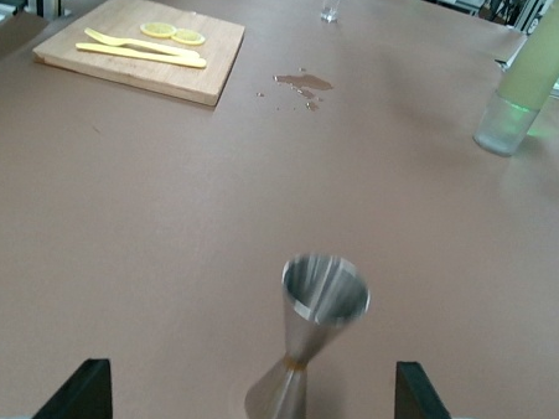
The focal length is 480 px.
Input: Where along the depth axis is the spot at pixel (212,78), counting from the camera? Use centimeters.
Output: 66.3cm
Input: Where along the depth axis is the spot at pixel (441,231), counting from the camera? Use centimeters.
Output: 53.9cm
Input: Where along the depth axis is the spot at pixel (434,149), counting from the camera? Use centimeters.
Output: 70.8cm
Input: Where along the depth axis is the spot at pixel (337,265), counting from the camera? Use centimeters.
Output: 27.3cm
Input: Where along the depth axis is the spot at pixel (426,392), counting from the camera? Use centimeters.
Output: 12.9cm
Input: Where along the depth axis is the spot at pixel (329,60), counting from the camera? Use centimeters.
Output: 91.0cm
